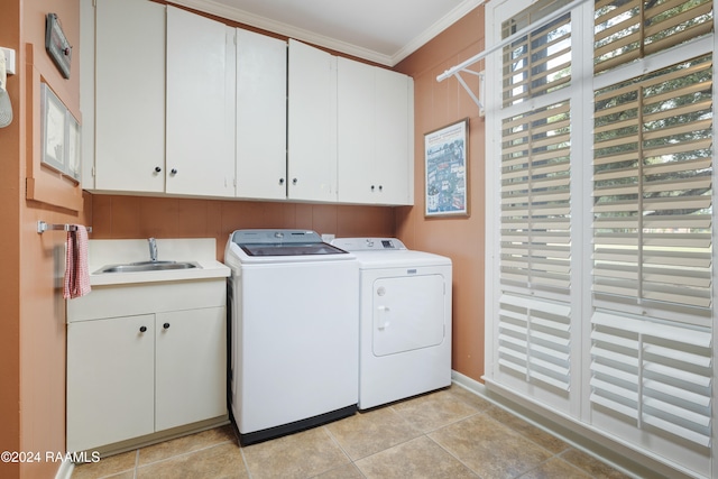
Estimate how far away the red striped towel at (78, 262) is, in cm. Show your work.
Endpoints: (77, 225), (77, 298)
Actual size: about 31.0 cm
Apparent size = 298 - 225 = 73 px
Focal length: about 350 px
Depth = focal length * actual size / apparent size = 350 * 31.0 / 73 = 148.6 cm
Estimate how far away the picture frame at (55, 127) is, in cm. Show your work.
Endpoints: (52, 90), (52, 169)
Actual size: about 30.8 cm
Apparent size = 169 - 90 = 79 px
Depth = focal length * actual size / apparent size = 350 * 30.8 / 79 = 136.5 cm
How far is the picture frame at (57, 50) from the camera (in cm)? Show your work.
Endpoints: (45, 19), (70, 75)
Actual size: about 24.5 cm
Apparent size = sqrt((70 - 45)^2 + (75 - 19)^2) = 61 px
Depth = focal length * actual size / apparent size = 350 * 24.5 / 61 = 140.6 cm
